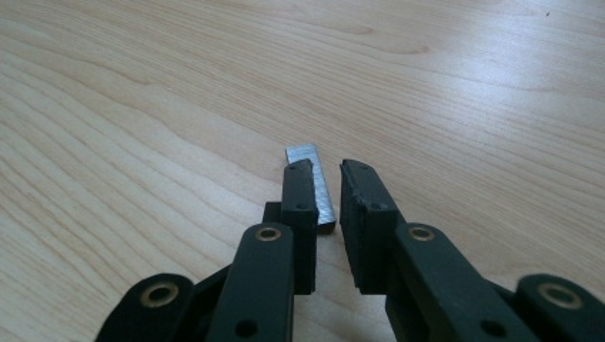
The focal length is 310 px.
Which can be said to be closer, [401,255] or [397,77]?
[401,255]

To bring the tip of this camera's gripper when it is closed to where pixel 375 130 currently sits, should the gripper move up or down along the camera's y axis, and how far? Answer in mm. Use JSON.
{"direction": "up", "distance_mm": 25}

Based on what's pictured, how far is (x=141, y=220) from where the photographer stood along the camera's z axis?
0.12 meters

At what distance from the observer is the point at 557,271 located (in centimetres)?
10.9

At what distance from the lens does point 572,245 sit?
114 millimetres

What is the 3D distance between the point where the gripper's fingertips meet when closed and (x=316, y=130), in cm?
4.1

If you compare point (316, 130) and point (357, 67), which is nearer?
point (316, 130)

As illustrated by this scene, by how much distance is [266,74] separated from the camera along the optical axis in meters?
0.16

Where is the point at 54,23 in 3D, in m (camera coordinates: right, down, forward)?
(-0.154, -0.092, 0.192)

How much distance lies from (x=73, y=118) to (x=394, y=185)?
0.16 m

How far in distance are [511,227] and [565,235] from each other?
1.9 centimetres

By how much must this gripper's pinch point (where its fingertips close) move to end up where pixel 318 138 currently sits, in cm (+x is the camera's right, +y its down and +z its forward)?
(-0.1, -2.1, 3.0)

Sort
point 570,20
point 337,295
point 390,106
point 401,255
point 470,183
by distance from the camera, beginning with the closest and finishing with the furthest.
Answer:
point 401,255 < point 337,295 < point 470,183 < point 390,106 < point 570,20

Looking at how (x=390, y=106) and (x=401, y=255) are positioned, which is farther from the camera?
(x=390, y=106)

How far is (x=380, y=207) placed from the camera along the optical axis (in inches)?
2.88

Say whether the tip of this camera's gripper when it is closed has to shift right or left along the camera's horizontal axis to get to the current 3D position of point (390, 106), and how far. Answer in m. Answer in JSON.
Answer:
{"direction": "right", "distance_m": 0.034}

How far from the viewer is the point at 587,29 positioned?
0.18 m

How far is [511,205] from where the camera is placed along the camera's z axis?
0.402ft

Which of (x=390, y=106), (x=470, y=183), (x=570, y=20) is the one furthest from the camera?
(x=570, y=20)

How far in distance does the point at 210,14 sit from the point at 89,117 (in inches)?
3.74

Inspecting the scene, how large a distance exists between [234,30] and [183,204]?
4.47 inches

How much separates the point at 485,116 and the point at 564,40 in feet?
0.26

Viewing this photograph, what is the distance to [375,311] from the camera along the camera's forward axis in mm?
104

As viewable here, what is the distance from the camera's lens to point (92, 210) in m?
0.13

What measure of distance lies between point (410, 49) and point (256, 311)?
0.17m

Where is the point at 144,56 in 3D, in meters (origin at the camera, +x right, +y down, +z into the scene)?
(-0.089, -0.065, 0.174)

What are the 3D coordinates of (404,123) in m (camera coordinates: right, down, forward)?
(0.048, -0.022, 0.145)
